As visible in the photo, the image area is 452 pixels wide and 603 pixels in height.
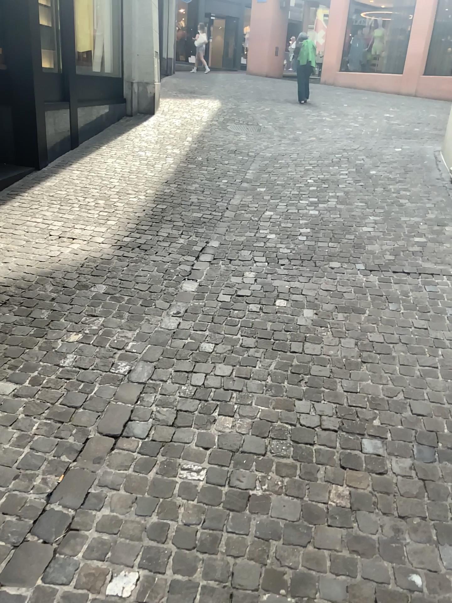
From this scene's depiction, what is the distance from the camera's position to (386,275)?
369 cm

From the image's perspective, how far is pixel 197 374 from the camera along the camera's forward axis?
2.63m

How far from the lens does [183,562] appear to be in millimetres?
1653

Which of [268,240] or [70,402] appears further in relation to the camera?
[268,240]

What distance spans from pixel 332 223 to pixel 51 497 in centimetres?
350

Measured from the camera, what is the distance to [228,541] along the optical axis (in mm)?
1733

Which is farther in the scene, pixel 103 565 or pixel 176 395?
pixel 176 395

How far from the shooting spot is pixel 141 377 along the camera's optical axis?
259cm

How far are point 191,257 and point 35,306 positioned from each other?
1277 millimetres

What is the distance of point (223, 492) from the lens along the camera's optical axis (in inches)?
76.2

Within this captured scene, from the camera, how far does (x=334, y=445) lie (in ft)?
7.15

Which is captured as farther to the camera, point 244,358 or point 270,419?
point 244,358

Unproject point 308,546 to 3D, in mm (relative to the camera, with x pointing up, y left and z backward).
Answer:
(-870, -288, -1729)

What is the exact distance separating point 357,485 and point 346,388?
62 centimetres

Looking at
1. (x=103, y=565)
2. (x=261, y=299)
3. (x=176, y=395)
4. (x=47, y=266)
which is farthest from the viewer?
(x=47, y=266)

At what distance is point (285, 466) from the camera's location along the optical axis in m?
2.06

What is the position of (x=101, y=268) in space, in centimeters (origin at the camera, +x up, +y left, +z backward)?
(19, 91, -368)

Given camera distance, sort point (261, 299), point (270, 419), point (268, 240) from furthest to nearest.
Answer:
1. point (268, 240)
2. point (261, 299)
3. point (270, 419)

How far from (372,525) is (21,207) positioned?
4153 millimetres

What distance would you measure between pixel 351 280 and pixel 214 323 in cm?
115

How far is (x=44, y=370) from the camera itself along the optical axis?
259cm

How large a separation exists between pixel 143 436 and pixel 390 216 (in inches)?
137

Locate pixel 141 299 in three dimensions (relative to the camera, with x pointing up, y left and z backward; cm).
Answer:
(-3, 56, -332)
